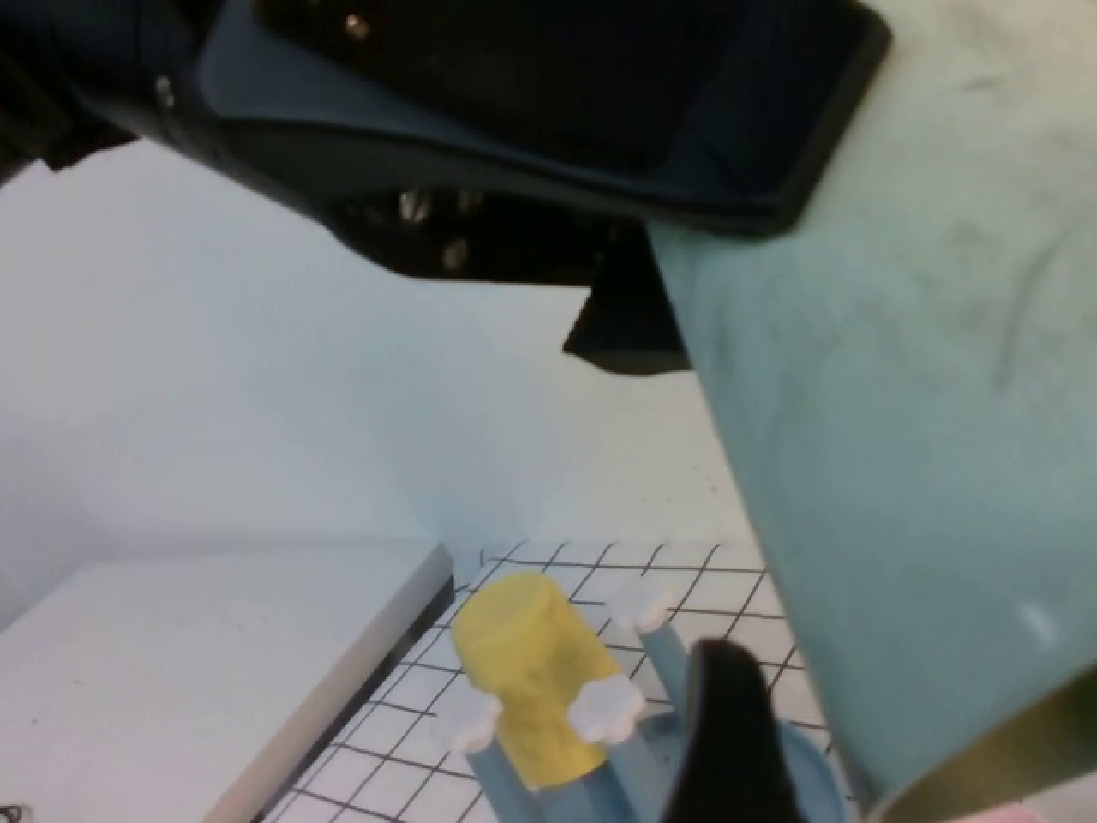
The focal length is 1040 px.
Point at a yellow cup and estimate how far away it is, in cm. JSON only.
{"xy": [527, 650], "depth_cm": 49.8}
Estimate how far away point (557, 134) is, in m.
0.105
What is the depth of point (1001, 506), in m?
0.079
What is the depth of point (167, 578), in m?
1.066
